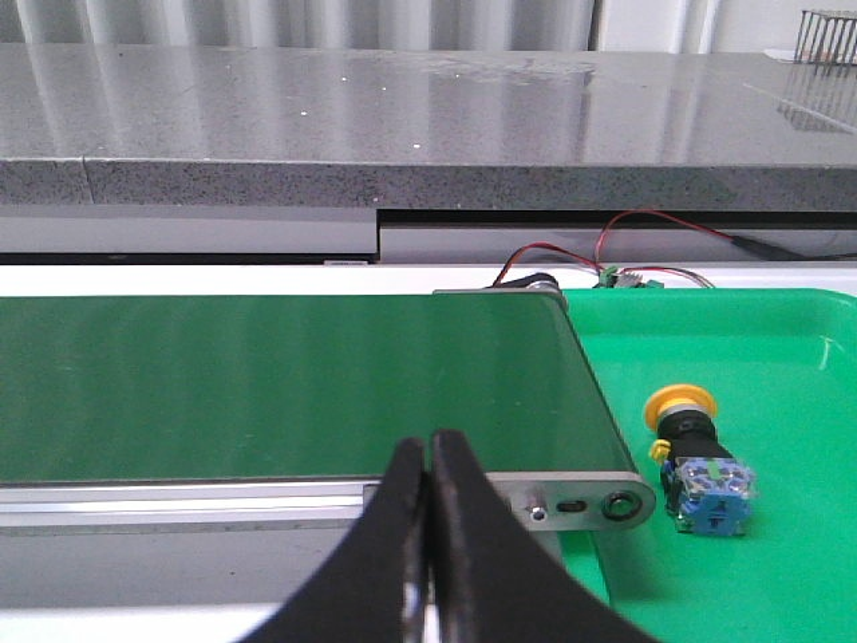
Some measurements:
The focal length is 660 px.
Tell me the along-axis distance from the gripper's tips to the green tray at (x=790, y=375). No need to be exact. 12 inches
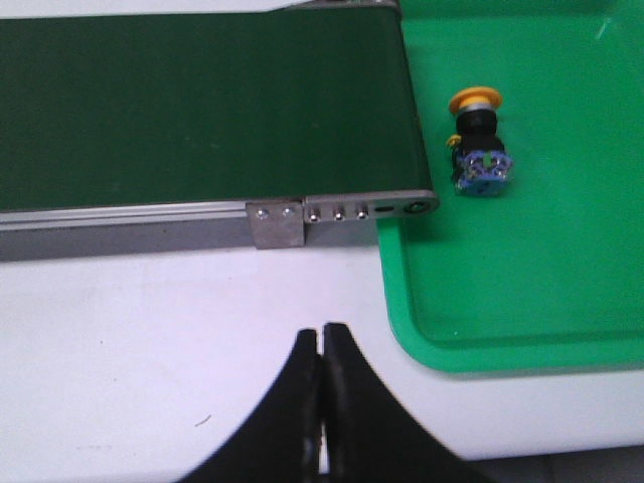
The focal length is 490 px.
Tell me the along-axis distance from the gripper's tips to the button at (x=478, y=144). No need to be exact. 10 inches
